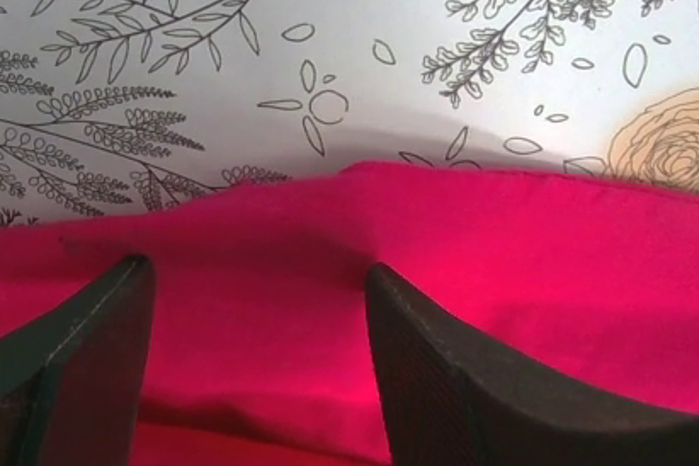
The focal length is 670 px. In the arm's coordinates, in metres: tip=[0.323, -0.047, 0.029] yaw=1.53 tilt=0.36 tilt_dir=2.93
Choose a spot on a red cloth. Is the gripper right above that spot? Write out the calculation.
Red cloth: pixel (672, 298)
Going straight down, the gripper lands at: (252, 252)
Gap right in the picture ~ 0.109 m
Gap up in the picture ~ -0.019 m
Picture right, in the arm's axes = (cos(yaw), sin(yaw)) = (cos(1.53), sin(1.53)) = (0.041, 0.999)
Picture up, in the arm's axes = (-sin(yaw), cos(yaw)) = (-0.999, 0.041)
Move = gap right * picture right + gap up * picture up = 0.109 * (0.041, 0.999) + (-0.019) * (-0.999, 0.041) = (0.023, 0.108) m
Goal = tip + move = (0.323, -0.047) + (0.023, 0.108) = (0.346, 0.061) m
Length of the move = sqrt(0.023**2 + 0.108**2) = 0.110 m
Lined up (within 0.02 m)? 0.110 >= 0.02, so no
